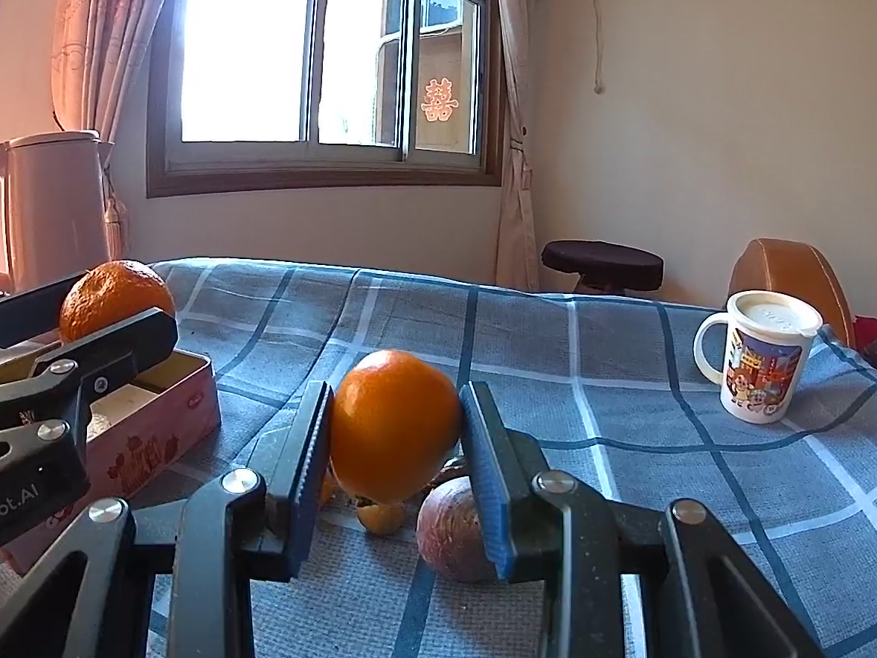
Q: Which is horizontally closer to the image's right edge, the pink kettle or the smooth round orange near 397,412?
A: The smooth round orange.
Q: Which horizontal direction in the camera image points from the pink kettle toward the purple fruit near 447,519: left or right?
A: Right.
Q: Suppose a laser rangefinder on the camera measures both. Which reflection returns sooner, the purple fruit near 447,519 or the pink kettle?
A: The purple fruit.
